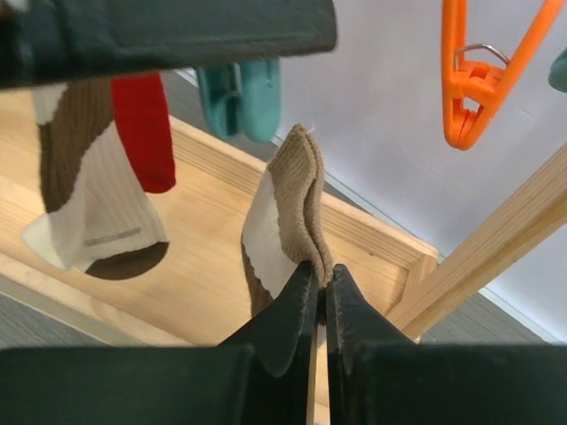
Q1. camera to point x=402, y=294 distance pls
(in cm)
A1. 52.1 cm

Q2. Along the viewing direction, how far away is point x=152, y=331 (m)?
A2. 0.391 m

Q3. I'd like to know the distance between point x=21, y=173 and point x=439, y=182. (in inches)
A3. 18.3 in

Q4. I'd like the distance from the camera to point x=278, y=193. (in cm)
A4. 15.0 cm

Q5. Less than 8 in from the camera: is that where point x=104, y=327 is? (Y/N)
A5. N

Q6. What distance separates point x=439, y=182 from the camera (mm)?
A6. 536 mm

